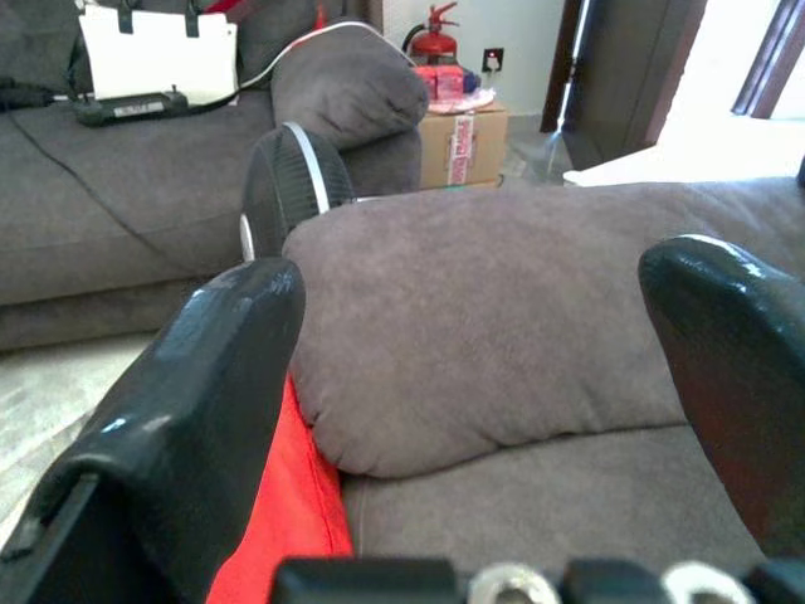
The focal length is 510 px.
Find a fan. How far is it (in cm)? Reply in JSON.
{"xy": [297, 179], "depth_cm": 67.0}
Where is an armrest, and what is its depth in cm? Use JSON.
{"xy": [727, 313], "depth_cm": 7.6}
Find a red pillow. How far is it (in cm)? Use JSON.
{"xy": [297, 519], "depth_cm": 37.9}
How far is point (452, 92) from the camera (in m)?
1.197
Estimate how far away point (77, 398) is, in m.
1.064
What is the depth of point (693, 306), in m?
0.086
